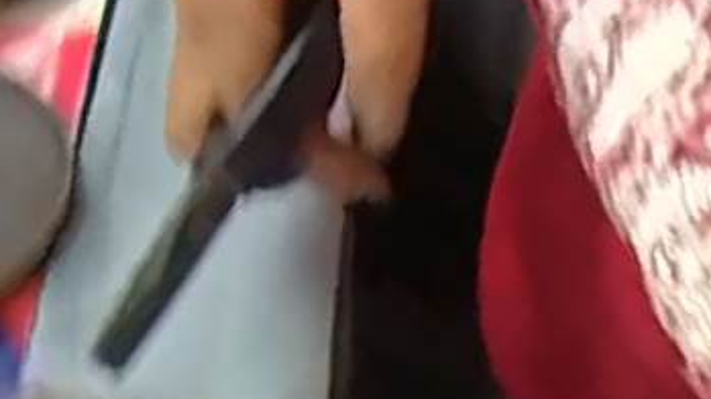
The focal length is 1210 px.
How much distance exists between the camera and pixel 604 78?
301 mm

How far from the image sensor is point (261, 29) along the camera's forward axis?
31.6 cm

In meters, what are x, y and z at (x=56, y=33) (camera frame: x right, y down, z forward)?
(-0.113, -0.063, 0.452)

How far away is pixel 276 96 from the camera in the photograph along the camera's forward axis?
12.37 inches

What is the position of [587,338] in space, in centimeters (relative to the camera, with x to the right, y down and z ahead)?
(7.4, 4.5, 40.1)

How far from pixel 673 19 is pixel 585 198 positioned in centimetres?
13.8

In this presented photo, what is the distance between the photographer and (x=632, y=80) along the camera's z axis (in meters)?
0.291

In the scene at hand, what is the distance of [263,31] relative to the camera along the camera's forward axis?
31.6 centimetres

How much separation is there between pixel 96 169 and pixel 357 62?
0.127 meters

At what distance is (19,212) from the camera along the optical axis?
1.326ft

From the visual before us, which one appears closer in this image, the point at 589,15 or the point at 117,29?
the point at 589,15

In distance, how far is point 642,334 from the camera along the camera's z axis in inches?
15.24

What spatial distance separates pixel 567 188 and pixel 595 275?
0.034 meters

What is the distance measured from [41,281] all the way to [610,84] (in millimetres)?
186

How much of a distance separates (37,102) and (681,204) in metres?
0.250

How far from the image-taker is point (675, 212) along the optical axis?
279 millimetres

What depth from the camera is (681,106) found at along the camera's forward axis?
0.280m

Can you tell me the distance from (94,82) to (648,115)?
0.220 metres

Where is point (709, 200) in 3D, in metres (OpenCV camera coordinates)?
(0.075, 0.000, 0.271)
